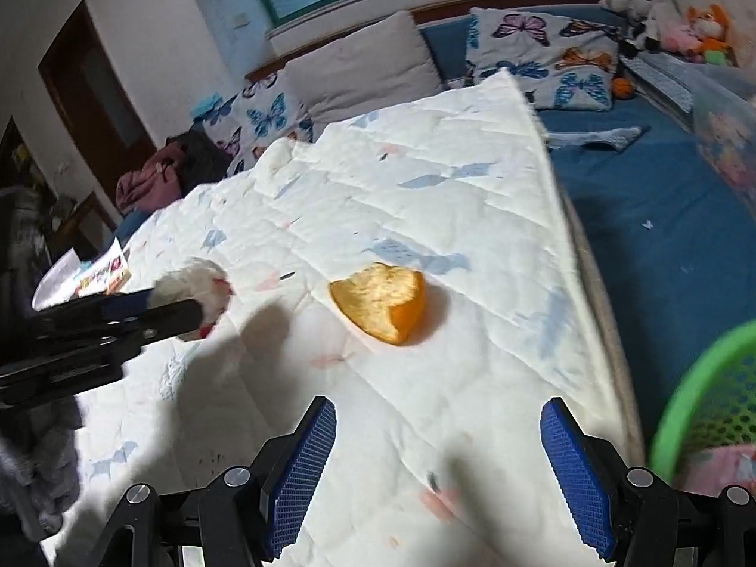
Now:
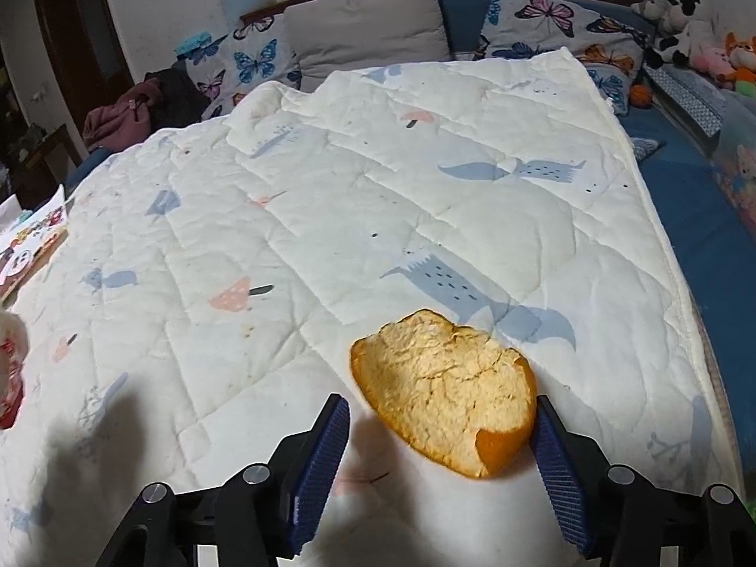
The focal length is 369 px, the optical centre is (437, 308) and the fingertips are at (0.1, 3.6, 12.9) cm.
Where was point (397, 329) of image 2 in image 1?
[360, 275]
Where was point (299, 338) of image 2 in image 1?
[310, 296]
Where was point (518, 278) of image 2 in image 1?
[440, 240]
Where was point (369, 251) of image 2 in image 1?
[351, 243]
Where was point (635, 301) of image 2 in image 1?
[514, 239]
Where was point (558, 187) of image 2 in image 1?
[478, 180]
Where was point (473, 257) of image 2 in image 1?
[413, 234]
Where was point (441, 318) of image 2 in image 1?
[383, 264]
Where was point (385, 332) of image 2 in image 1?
[353, 277]
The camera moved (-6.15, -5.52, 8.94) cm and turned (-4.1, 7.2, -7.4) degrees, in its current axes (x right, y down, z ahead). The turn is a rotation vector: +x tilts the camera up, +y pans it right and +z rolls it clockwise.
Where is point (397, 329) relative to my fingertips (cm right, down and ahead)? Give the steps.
In image 1: (360, 275)
Lens distortion: small
With the camera's turn undone = (360, 275) rotated by (4.1, -7.2, 7.4) degrees = (316, 233)
Shift in y = 233 - 329 = -96 px
Pixels from centre = 233 - 308 = -75 px
Depth = (focal length × move down - pixels from centre × move ahead) / shift = (369 × (-5.52) - (-75) × 8.94) / (-96) = (-2036.88 - (-670.5)) / (-96) = -1366.38 / (-96) = 14.2 cm
Right of the camera = (x - centre x) × depth / focal length = (397 - 437) × 14.2 / 369 = -1.5 cm
Down from the camera = (y - centre y) × depth / focal length = (329 - 308) × 14.2 / 369 = 0.8 cm
Offset = (right, down, depth) - fingertips = (-1.5, 0.8, 14.2) - (0.1, 3.6, 12.9) = (-1.6, -2.8, 1.3) cm
Between the fingers? no
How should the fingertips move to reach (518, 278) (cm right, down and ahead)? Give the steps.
In image 1: (440, 240)
Lens distortion: small
With the camera's turn undone = (440, 240) rotated by (4.1, -7.2, 7.4) degrees = (404, 210)
Shift in x = 404 - 518 = -114 px
Pixels from centre = 404 - 437 = -33 px
Depth = (focal length × move right - pixels from centre × move ahead) / shift = (369 × (-6.15) - (-33) × 8.94) / (-114) = (-2269.35 - (-295.02)) / (-114) = -1974.33 / (-114) = 17.3 cm
Right of the camera = (x - centre x) × depth / focal length = (518 - 437) × 17.3 / 369 = 3.8 cm
Down from the camera = (y - centre y) × depth / focal length = (278 - 308) × 17.3 / 369 = -1.4 cm
Offset = (right, down, depth) - fingertips = (3.8, -1.4, 17.3) - (0.1, 3.6, 12.9) = (3.7, -5.0, 4.4) cm
Between the fingers? no
